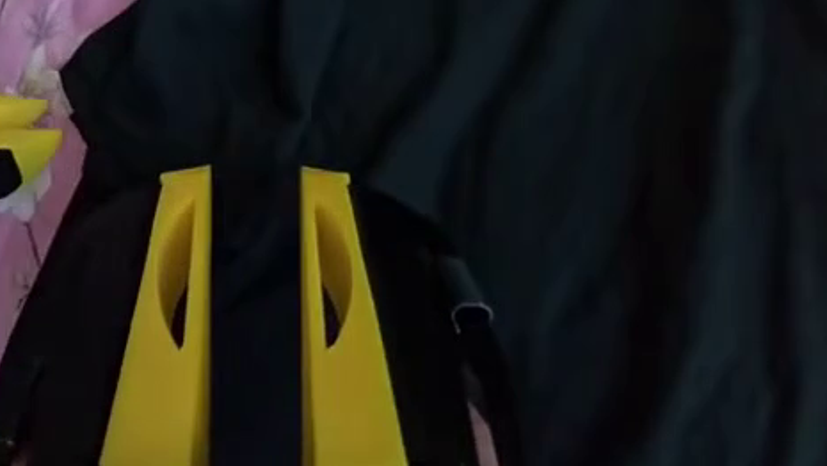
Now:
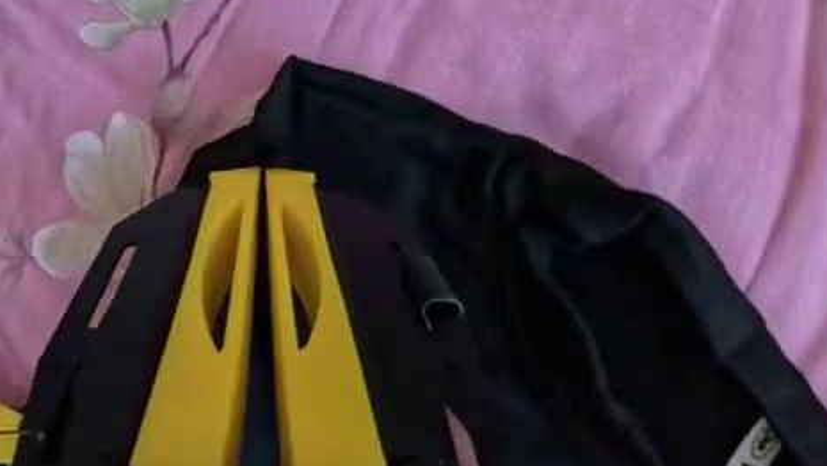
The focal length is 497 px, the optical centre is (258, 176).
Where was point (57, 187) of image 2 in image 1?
out of view
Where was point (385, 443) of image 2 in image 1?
on the gripper
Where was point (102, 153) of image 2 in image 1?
out of view
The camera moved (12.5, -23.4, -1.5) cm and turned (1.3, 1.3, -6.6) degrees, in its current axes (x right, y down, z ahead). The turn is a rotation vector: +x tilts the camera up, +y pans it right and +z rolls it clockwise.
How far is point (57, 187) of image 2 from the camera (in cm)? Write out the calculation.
In image 1: out of view, so can't triangulate
Estimated depth ≈ 26.3 cm
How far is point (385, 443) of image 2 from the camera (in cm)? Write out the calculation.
In image 1: it moves with the camera, so can't triangulate
Estimated depth ≈ 6.1 cm
